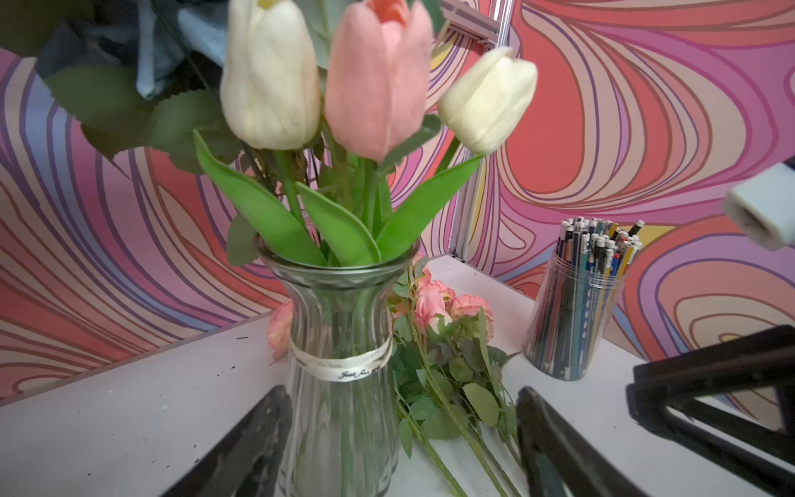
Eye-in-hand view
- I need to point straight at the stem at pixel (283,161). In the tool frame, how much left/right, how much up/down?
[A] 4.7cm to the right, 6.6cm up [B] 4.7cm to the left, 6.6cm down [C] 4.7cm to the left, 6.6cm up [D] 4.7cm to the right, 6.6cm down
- C
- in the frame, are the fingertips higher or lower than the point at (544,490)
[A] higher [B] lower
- A
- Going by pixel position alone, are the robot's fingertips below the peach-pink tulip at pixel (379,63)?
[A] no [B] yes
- B
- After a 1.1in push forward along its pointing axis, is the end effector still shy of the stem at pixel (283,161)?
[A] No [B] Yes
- B
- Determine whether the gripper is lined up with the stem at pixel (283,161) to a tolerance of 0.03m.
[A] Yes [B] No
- B
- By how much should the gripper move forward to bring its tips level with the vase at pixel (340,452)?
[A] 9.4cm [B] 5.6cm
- B
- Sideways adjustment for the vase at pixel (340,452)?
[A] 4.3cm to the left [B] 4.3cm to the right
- A
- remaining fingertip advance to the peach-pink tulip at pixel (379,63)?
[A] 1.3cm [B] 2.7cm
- B
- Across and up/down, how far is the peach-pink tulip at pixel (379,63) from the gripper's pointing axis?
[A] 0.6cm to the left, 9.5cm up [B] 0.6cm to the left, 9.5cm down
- A
